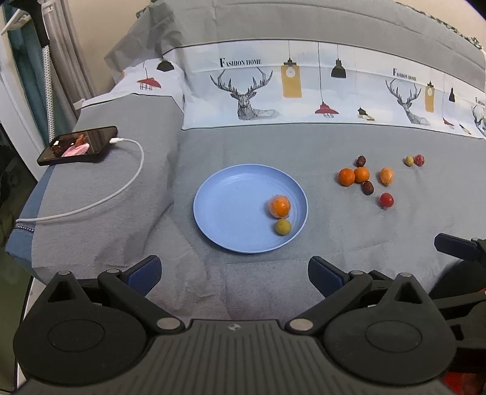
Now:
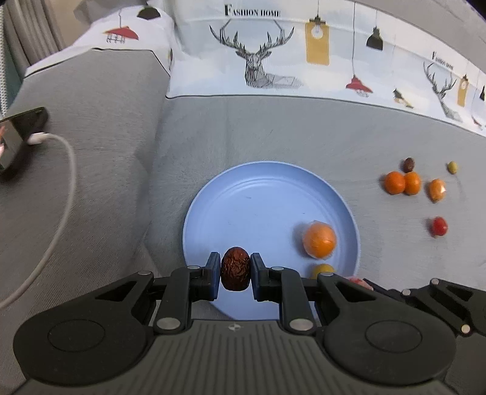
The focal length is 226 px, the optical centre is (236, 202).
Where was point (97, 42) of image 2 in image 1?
[134, 88]
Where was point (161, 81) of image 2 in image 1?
[178, 117]
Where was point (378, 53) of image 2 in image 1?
[343, 80]
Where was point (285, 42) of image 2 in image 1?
[266, 84]
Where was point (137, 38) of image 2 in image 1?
[160, 86]
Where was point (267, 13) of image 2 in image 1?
[251, 62]
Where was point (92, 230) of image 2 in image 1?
[144, 189]
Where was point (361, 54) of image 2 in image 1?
[328, 84]
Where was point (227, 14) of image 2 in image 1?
[222, 66]
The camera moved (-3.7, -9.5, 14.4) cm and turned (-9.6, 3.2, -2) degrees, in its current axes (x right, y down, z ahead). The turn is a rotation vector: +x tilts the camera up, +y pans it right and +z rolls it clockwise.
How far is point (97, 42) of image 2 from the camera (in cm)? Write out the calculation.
In image 1: (134, 88)
Lens distortion: too large to triangulate
Depth ≈ 23.3 cm
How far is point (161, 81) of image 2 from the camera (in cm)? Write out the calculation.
In image 1: (178, 117)
Lens distortion: too large to triangulate
Depth ≈ 29.8 cm
